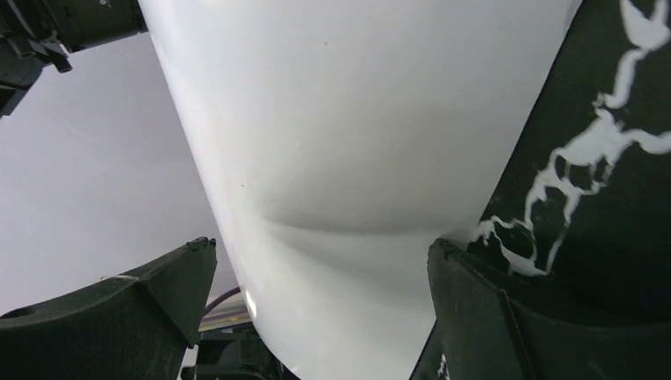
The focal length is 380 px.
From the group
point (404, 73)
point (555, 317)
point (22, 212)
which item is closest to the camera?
point (555, 317)

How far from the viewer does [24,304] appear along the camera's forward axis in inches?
23.09

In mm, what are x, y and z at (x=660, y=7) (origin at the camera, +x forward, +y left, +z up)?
(72, -62, 35)

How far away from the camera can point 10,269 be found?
54.1 centimetres

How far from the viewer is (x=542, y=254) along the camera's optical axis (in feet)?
0.36

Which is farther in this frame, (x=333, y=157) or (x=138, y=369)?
(x=333, y=157)

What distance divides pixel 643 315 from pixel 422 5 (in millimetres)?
94

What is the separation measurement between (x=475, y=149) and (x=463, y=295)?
1.90 inches

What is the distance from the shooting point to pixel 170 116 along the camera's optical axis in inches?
18.54

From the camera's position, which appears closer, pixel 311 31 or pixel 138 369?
pixel 138 369

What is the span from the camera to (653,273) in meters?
0.08

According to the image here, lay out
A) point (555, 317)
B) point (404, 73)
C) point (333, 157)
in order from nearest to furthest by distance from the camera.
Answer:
point (555, 317)
point (404, 73)
point (333, 157)

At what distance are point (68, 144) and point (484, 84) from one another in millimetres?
506

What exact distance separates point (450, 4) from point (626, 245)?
2.94 inches

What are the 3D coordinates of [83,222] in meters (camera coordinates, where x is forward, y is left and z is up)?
(0.527, 0.352, -0.046)

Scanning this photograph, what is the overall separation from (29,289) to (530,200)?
2.337ft

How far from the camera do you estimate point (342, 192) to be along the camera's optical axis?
148mm

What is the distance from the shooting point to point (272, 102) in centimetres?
13.6

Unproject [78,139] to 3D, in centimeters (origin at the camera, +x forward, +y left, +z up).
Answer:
(45.8, 31.1, 6.1)

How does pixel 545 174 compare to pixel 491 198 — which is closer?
pixel 545 174

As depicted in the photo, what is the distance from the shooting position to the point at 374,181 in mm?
141

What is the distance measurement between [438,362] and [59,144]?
1.614 feet

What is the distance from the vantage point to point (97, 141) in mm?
466
